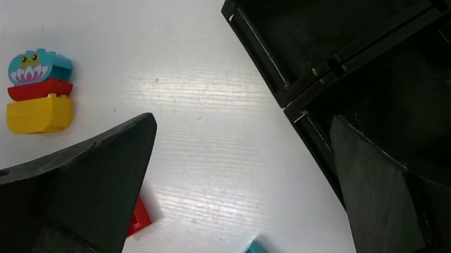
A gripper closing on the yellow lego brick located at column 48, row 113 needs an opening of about 3.8 centimeters.
